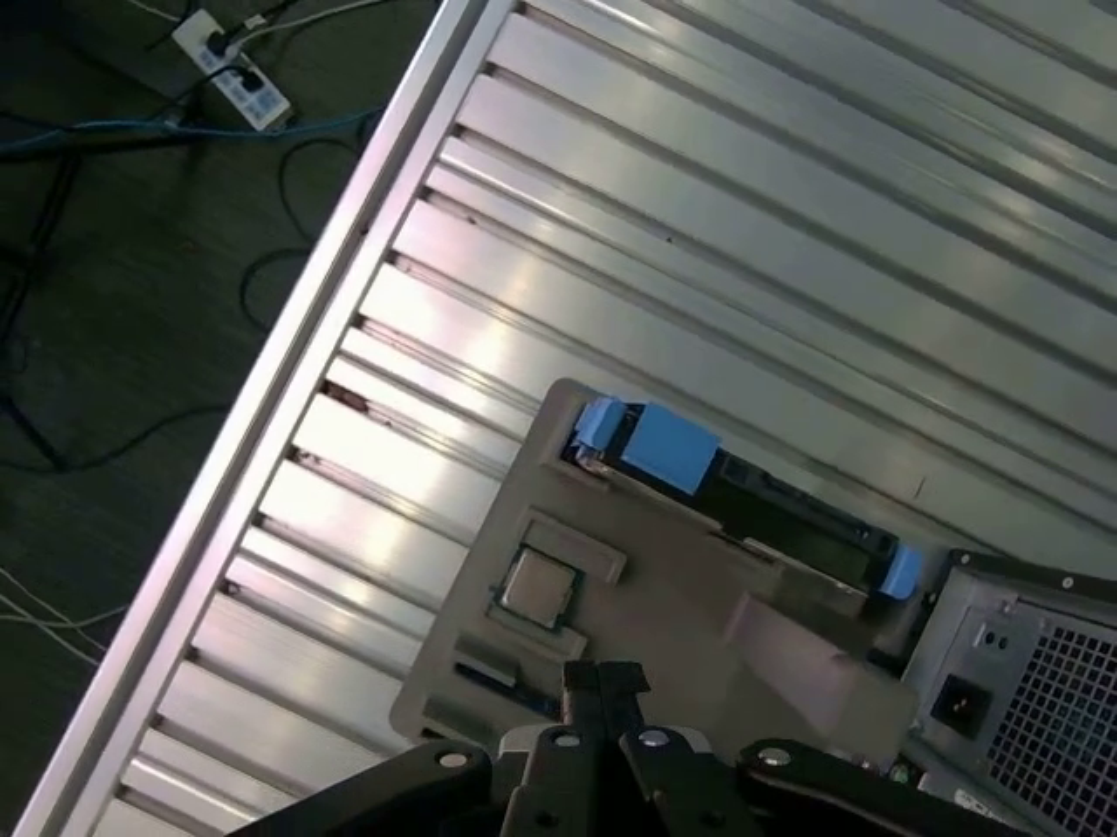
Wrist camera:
In reality, the small square silver chip @ 538,588 is 3 cm wide.
Measured point to point, the holder @ 664,595 and the case @ 1030,682 are 17 cm apart.
The photo places the case @ 1030,682 at a depth of 31 cm.
